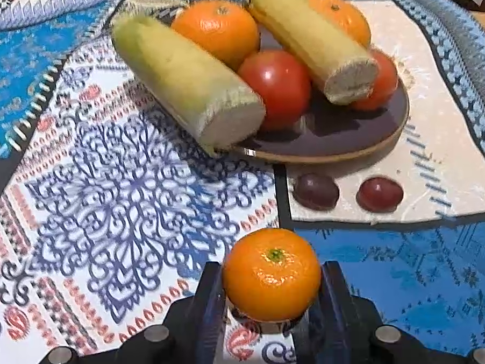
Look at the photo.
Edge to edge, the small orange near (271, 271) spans three centimetres.
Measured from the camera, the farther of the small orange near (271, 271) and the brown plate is the brown plate.
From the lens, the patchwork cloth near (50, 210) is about fifteen centimetres away.
